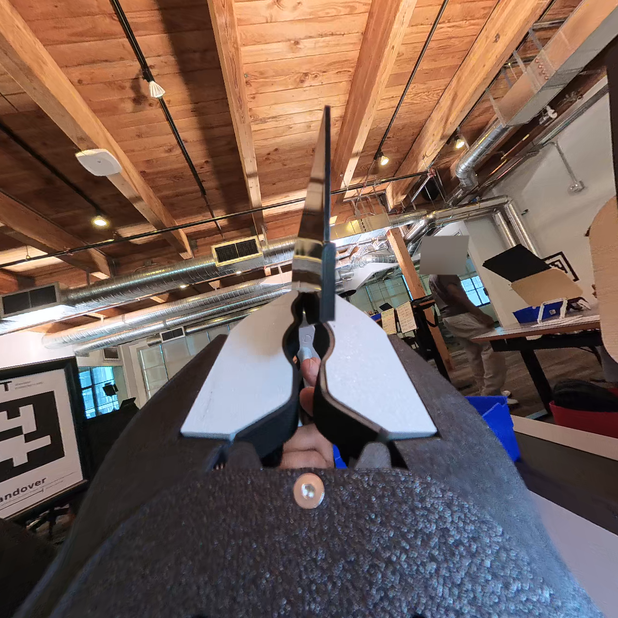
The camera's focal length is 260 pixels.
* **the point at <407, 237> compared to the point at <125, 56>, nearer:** The point at <125, 56>
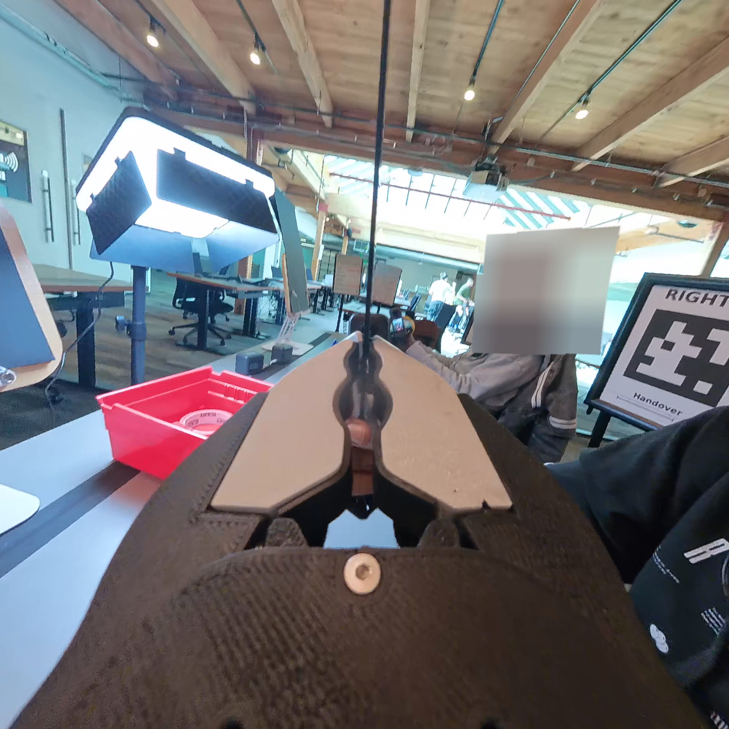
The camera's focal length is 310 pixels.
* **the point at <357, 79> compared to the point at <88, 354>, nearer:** The point at <88, 354>
